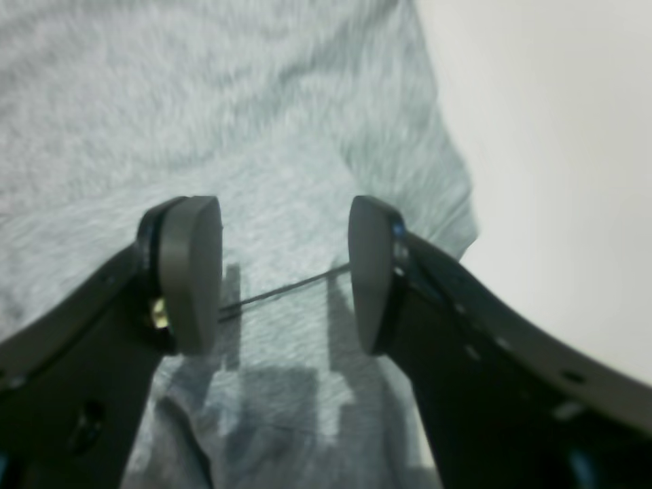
larger camera distance the point at column 496, row 104 or the point at column 209, row 375 ... the point at column 496, row 104
the point at column 168, row 229 distance from lens ... 83 millimetres
distance camera to the point at column 432, row 315 ... 75 millimetres
depth to the point at column 145, row 189 ... 185 millimetres
the point at column 573, row 172 camera depth ... 207 millimetres
